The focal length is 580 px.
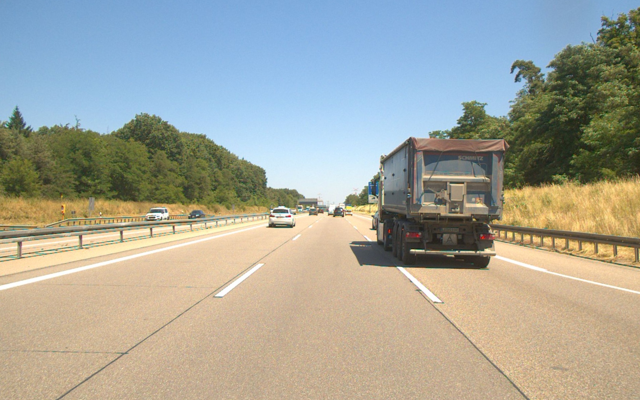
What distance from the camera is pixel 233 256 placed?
17.9 meters

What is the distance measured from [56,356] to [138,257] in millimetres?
11760

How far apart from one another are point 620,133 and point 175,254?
42.4 metres

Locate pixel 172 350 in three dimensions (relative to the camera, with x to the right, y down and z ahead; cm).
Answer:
(-157, 152, 620)

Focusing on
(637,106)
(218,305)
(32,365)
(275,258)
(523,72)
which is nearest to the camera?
(32,365)

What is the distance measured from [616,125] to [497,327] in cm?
4631

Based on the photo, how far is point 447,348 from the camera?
638cm

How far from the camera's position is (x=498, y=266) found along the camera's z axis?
1513cm

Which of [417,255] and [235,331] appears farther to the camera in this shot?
[417,255]

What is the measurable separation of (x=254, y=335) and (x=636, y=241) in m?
14.9

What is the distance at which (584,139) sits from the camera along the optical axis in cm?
4926

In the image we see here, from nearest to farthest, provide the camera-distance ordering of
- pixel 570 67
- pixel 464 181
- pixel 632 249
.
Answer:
pixel 464 181 → pixel 632 249 → pixel 570 67

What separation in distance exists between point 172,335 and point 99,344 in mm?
838

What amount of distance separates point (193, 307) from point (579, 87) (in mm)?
52933

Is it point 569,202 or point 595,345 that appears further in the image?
point 569,202

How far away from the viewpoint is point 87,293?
9926mm

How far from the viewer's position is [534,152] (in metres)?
63.7

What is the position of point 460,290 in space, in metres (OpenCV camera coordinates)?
(2.69, 1.65, 11.09)

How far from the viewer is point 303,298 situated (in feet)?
32.1

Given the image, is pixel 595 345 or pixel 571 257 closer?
pixel 595 345

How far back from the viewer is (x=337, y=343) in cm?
652

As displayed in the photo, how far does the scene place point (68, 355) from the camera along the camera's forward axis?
5.88 metres

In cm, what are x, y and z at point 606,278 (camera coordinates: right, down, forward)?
(660, 173, 1327)
